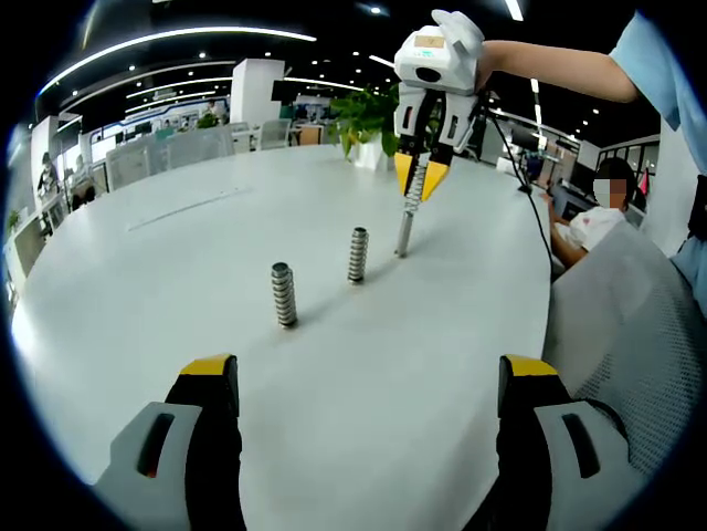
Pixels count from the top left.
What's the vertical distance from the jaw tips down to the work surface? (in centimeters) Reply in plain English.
The fingertips are 4 cm off the work surface.
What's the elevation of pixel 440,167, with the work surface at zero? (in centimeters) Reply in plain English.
Pixel 440,167 is 12 cm above the work surface.
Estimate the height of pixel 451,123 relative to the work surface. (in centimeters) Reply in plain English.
Relative to the work surface, the height of pixel 451,123 is 17 cm.
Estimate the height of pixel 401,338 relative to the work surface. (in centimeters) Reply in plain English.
Measured up from the work surface, pixel 401,338 is at 0 cm.
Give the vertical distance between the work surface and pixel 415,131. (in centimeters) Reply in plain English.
Pixel 415,131 is 15 cm above the work surface.
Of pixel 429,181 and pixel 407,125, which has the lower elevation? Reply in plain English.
Of pixel 429,181 and pixel 407,125, pixel 429,181 is lower.
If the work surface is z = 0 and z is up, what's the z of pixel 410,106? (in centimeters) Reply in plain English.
Pixel 410,106 is 18 cm above the work surface.
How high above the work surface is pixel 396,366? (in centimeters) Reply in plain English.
Measured up from the work surface, pixel 396,366 is at 0 cm.
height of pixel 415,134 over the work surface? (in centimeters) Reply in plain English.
Measured up from the work surface, pixel 415,134 is at 15 cm.
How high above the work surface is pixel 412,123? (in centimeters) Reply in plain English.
Pixel 412,123 is 16 cm above the work surface.
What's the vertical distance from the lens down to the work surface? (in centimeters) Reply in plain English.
The lens's height over the work surface is 15 cm.
